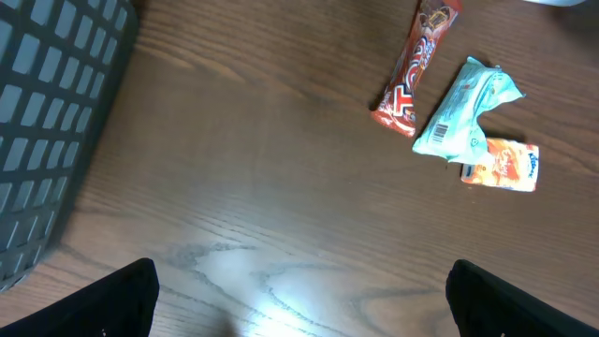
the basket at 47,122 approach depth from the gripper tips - 0.17 metres
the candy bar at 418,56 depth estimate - 0.34 metres
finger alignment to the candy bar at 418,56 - 0.13 metres right; 0.04 metres up
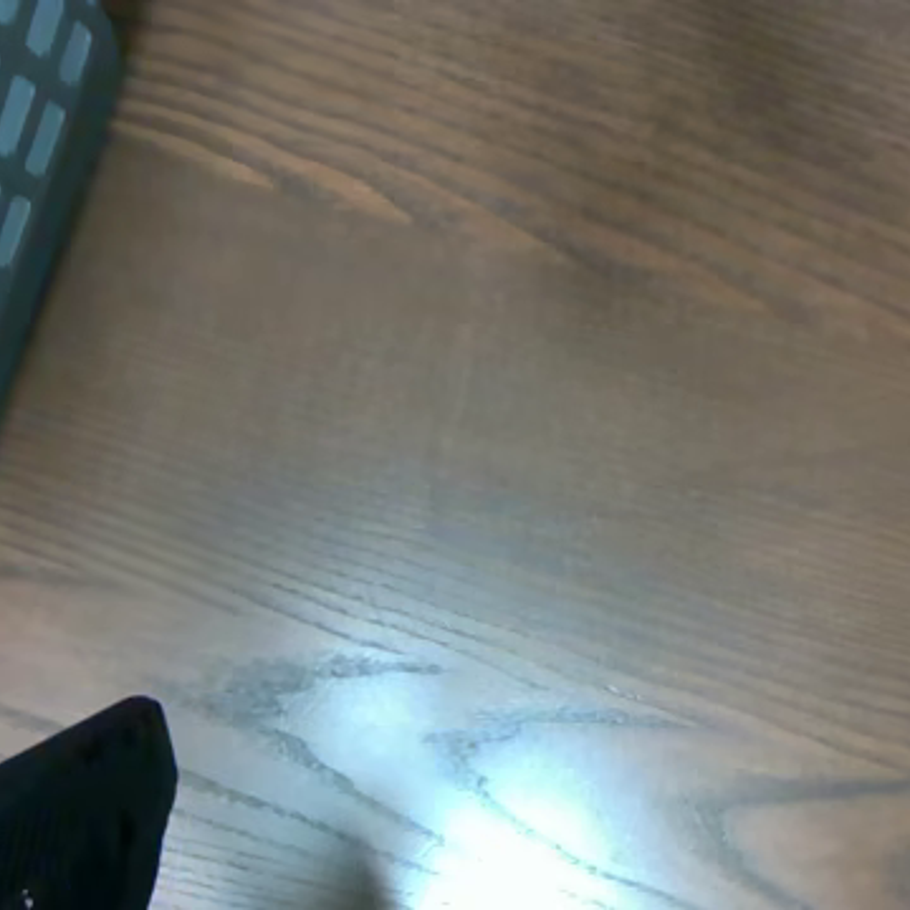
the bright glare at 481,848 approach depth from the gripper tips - 0.18 metres
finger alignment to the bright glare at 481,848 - 0.04 metres left; 0.24 metres down
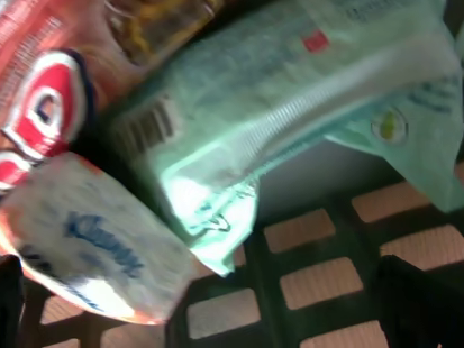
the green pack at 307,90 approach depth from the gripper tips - 0.02 metres
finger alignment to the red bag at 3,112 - 0.05 metres left; 0.04 metres up
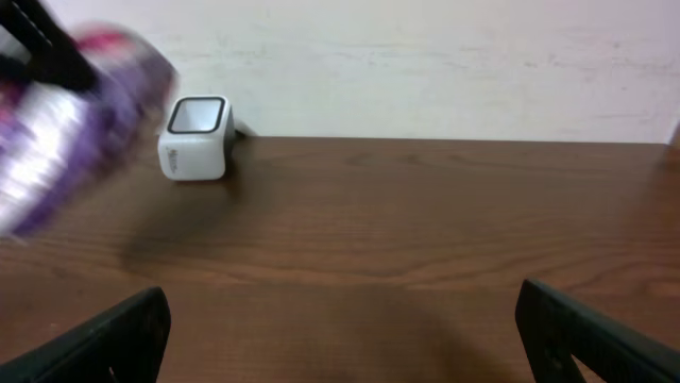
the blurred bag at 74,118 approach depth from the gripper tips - 0.15 metres
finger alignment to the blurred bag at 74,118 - 0.18 metres left; 0.02 metres up
